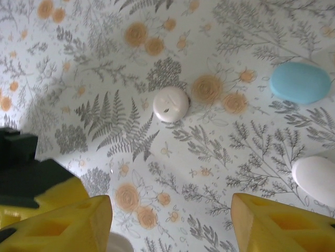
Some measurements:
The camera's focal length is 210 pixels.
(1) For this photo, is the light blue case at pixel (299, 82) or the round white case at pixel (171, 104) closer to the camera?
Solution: The light blue case.
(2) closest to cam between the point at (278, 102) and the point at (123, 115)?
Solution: The point at (278, 102).
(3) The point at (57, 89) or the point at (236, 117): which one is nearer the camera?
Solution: The point at (236, 117).
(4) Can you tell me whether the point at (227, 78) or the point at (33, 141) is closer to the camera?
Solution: The point at (33, 141).
